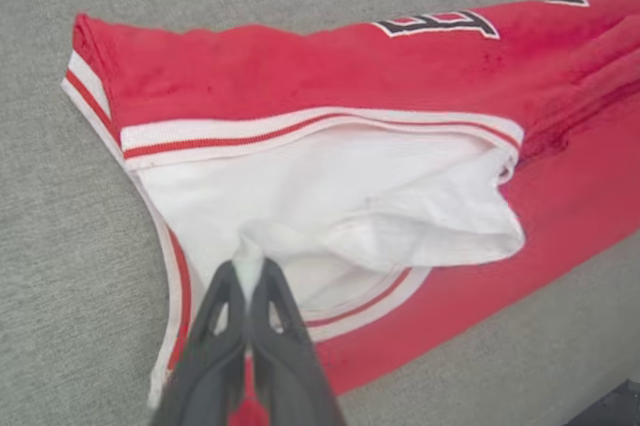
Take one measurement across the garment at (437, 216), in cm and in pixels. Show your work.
Actual size ≈ 16.9 cm
Edge pixels: (427, 14), (444, 340)
Apparent size = √((444 − 427)² + (340 − 14)²) = 326 px
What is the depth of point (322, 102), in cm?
20.4
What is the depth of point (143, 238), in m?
0.193
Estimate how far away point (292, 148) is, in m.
0.189
